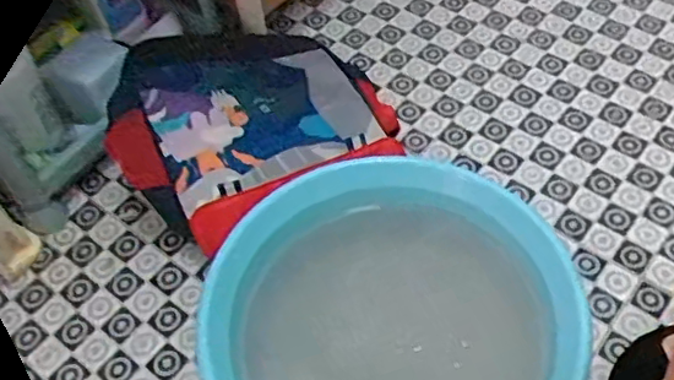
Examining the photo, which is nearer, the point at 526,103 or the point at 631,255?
the point at 631,255

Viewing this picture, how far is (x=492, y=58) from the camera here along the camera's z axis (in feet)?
3.436

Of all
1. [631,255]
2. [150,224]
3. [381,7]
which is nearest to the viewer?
[631,255]

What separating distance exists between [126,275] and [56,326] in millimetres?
96

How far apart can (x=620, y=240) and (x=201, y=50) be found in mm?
550

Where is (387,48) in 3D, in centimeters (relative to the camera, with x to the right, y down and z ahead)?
(7.5, -20.9, 106.6)

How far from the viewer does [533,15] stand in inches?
42.89

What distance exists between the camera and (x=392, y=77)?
102.8cm

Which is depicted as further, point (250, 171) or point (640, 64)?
point (640, 64)

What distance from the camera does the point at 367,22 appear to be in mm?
1106

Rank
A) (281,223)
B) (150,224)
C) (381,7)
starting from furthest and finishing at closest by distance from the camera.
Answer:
(381,7), (150,224), (281,223)

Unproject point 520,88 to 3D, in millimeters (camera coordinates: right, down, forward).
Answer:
(253, -140, 996)

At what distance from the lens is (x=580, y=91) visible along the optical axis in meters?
0.987

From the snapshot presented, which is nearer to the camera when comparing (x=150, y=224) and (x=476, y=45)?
(x=150, y=224)

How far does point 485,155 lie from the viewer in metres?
0.930

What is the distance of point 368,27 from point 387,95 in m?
0.151

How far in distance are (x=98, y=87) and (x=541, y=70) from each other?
0.605 m

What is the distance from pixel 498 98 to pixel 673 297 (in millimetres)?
345

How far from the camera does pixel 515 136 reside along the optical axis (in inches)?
37.44

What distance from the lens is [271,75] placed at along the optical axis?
904 mm

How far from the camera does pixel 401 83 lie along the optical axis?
1024 mm

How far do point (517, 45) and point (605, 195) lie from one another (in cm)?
29.0

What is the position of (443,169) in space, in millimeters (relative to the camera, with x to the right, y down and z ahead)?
(115, -22, 784)
